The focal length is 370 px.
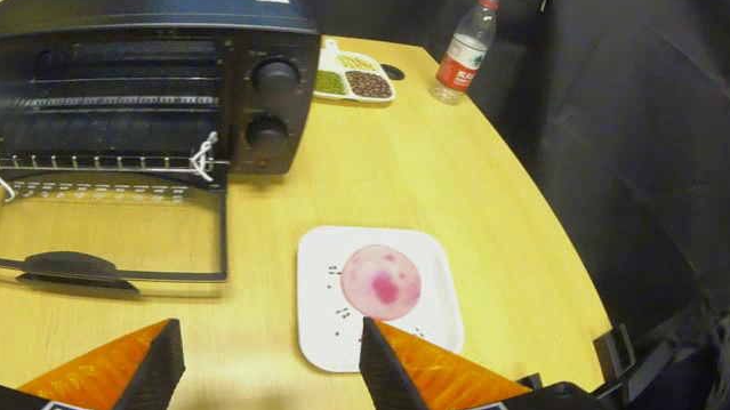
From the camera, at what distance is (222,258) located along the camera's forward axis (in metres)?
0.282

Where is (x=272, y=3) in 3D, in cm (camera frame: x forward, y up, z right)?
(25.6, 19.2, -6.8)

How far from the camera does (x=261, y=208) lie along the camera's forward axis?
359 millimetres

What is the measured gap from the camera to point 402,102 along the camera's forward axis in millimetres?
588

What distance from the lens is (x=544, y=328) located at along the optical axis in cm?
33.0

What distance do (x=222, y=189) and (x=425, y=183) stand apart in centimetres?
24.2

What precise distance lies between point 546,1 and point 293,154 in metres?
0.897

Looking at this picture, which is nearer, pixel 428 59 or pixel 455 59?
pixel 455 59

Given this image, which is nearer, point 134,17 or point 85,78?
point 134,17

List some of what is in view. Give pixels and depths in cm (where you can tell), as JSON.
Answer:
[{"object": "black toaster oven", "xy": [144, 67], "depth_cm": 37.6}, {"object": "water bottle", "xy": [464, 51]}, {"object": "white square plate", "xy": [328, 335], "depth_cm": 27.9}]

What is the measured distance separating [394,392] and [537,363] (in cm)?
27.5

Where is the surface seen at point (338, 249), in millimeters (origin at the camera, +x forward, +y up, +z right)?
(344, -48, -24)

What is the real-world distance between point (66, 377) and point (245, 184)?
0.321m

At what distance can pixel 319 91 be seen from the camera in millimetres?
504

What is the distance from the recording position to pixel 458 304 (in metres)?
0.331

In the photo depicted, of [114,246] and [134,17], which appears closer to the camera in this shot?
[134,17]

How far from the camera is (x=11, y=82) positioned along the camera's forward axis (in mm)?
232

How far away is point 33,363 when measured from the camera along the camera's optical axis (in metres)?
0.170
